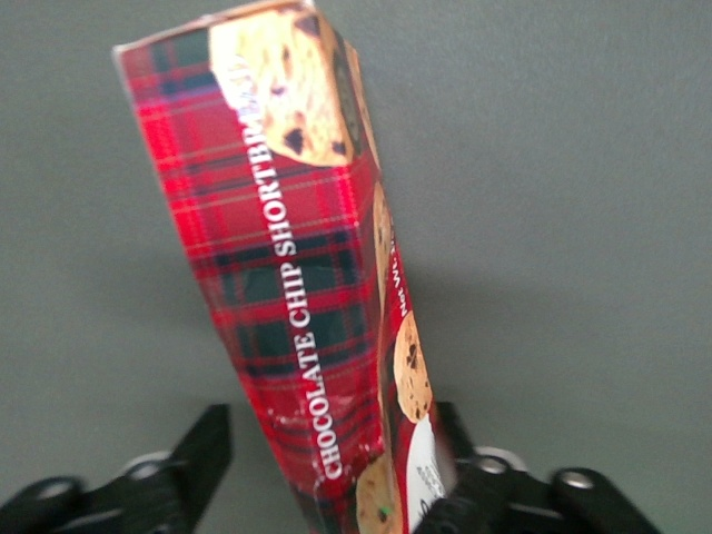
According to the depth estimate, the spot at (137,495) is 3.9in from the camera.
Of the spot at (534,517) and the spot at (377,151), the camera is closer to the spot at (534,517).
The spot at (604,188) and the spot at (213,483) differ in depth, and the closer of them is the spot at (213,483).
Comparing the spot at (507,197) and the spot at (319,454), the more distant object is the spot at (507,197).
